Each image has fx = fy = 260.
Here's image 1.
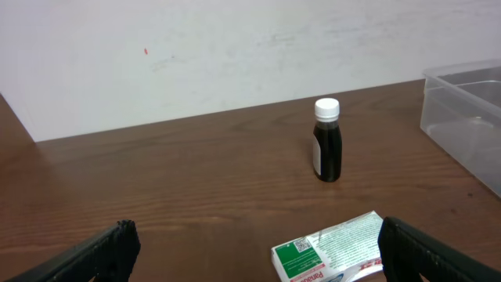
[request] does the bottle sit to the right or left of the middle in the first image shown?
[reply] right
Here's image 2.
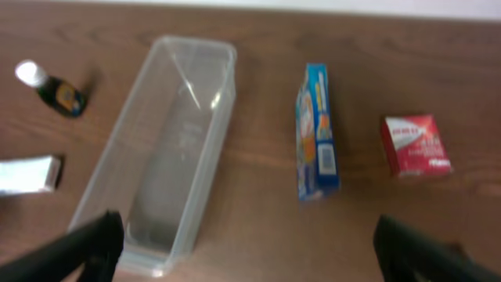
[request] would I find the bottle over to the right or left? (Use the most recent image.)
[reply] left
